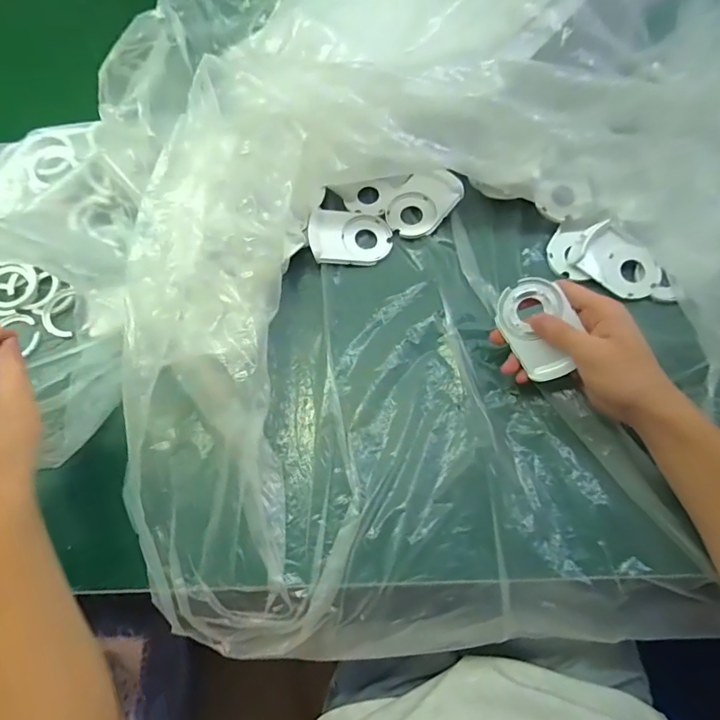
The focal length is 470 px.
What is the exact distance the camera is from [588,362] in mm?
358

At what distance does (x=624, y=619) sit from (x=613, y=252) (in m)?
0.329

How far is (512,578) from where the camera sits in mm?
357

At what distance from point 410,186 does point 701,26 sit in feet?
0.991

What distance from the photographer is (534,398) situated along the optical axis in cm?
41.3

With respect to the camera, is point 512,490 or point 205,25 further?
point 205,25

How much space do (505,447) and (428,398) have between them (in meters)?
0.076

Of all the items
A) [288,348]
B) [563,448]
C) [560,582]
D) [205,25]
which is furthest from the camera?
[205,25]

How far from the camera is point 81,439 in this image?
40.1cm

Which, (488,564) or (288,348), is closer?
(488,564)

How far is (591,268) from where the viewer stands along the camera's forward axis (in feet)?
1.474

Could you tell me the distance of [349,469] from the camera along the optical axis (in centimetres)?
39.0

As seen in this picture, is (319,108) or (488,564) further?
(319,108)

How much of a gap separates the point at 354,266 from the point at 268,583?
298 millimetres

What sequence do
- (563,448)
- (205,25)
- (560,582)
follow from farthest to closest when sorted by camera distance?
(205,25) → (563,448) → (560,582)

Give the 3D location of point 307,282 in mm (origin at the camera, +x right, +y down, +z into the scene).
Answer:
(-53, -78, 471)

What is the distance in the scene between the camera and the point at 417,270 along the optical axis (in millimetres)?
466

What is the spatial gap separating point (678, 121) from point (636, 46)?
3.21 inches

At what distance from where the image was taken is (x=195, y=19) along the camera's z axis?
1.573 feet

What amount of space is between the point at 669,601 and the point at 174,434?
1.371 ft

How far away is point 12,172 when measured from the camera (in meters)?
0.472

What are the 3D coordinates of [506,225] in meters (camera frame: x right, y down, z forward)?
(0.151, -0.139, 0.481)

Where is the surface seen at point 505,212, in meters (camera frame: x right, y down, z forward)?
(0.151, -0.153, 0.484)
